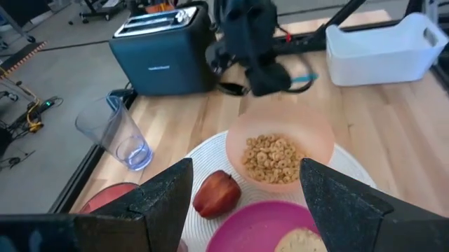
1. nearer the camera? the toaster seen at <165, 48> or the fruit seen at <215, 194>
fruit
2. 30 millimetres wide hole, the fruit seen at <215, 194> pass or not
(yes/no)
no
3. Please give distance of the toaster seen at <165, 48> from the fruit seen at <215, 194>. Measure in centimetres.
34
